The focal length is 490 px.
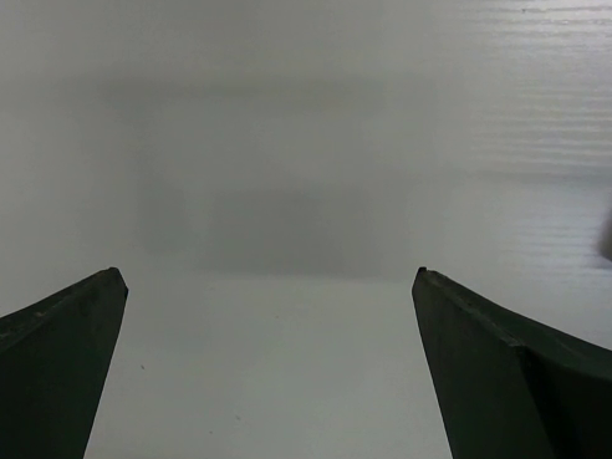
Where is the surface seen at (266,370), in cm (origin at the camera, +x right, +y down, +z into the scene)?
(-2.4, 8.4, 29.3)

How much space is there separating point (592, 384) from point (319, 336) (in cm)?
21.7

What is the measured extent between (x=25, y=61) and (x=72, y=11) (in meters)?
0.040

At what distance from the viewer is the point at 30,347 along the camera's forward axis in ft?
0.307

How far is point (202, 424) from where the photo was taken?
325 millimetres

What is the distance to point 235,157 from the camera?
0.241 metres

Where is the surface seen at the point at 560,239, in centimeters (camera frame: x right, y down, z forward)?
(11.6, 0.4, 22.5)

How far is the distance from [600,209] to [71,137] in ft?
0.856

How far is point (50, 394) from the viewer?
102 mm

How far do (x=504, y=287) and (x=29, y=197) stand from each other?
265 millimetres

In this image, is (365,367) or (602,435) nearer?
(602,435)

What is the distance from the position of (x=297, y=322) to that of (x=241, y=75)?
0.136 m

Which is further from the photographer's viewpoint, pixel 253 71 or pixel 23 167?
pixel 23 167

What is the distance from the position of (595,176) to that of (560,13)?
6.9cm

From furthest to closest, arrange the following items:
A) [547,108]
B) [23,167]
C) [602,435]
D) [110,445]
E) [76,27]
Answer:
[110,445] → [23,167] → [76,27] → [547,108] → [602,435]

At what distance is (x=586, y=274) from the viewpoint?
229mm

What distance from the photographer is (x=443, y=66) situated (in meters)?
0.205

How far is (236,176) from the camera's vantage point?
24.5 cm

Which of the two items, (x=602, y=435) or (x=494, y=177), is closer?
(x=602, y=435)

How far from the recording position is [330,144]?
0.228m

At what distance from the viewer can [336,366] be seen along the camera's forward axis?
0.923 feet

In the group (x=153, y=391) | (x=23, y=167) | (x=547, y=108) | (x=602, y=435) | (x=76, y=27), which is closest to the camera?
(x=602, y=435)

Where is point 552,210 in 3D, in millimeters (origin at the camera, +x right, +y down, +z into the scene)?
(110, -8, 220)
